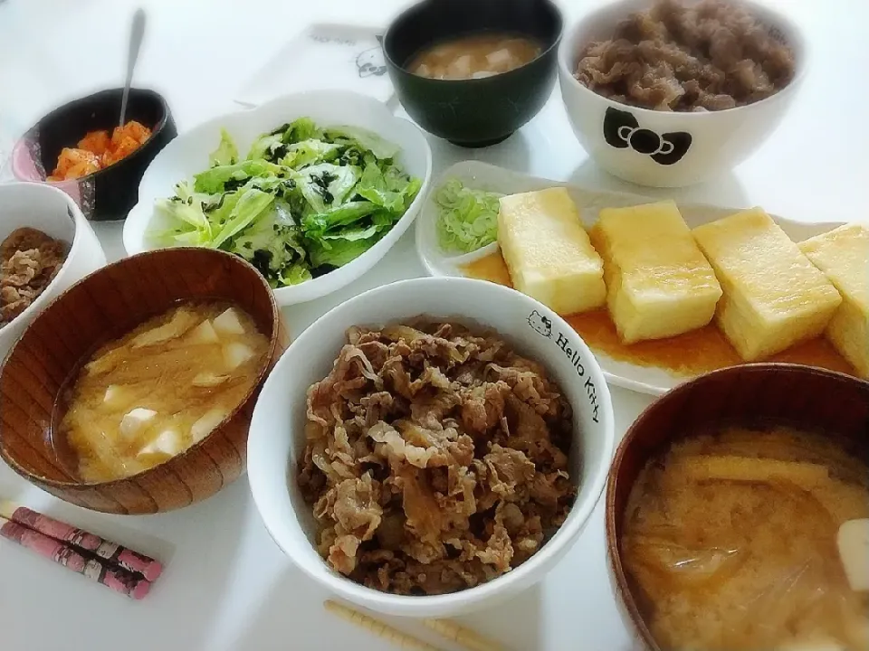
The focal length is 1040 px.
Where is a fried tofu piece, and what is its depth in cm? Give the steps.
Pixel: (765, 284)
Endpoints: (723, 219), (799, 340)
Size in the image = √((799 - 723)² + (340 - 219)²) = 143 px
Actual size ≈ 6.2 cm
Depth = focal length × actual size / size in the image = 1040 × 6.2 / 143 = 45.1 cm
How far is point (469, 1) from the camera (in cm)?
58.2
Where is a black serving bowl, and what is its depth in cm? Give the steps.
Pixel: (74, 126)
Endpoints: (14, 174), (174, 122)
Size in the image = √((174 - 14)² + (174 - 122)²) = 168 px
Actual size ≈ 9.2 cm
Depth = focal length × actual size / size in the image = 1040 × 9.2 / 168 = 57.0 cm
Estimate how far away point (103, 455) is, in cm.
42.9
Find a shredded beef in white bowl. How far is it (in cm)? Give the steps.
Pixel: (430, 446)
Endpoints: (259, 505), (604, 386)
Size in the image = √((604 - 259)² + (505 - 386)²) = 365 px
Actual size ≈ 13.8 cm
Depth = focal length × actual size / size in the image = 1040 × 13.8 / 365 = 39.3 cm
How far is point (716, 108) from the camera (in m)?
0.488
